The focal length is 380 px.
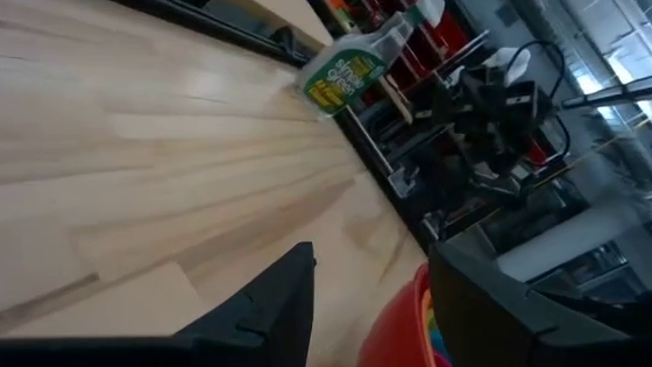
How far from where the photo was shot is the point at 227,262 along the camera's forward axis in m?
0.291

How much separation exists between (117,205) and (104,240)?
0.028 meters

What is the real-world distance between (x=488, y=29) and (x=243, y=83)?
4779 millimetres

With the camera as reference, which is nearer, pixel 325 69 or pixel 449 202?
pixel 325 69

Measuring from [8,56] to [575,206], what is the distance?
529.3 cm

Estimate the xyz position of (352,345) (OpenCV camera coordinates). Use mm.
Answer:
(25, 156, 356)

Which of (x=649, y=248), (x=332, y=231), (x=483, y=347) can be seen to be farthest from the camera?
(x=649, y=248)

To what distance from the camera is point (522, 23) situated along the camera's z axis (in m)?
4.339

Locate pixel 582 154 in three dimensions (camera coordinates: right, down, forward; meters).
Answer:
(3.105, -0.354, 4.400)

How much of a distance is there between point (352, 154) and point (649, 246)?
502.2cm

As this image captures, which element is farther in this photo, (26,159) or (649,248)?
(649,248)

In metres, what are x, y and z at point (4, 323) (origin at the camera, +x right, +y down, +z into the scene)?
(-0.138, 0.060, 0.164)

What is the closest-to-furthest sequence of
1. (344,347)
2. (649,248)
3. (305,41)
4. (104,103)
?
(104,103) < (344,347) < (305,41) < (649,248)

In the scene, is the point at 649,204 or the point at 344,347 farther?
the point at 649,204

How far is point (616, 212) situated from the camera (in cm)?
421.6

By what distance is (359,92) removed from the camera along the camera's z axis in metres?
0.696

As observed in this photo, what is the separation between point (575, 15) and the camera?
4007 millimetres

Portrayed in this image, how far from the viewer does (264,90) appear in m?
0.560

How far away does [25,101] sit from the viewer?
23.6 cm

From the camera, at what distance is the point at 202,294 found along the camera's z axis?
10.02 inches

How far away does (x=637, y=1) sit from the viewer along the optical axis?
3.621 m

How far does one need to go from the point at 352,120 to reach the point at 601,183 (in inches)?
187.29

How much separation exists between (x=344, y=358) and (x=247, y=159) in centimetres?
22.1
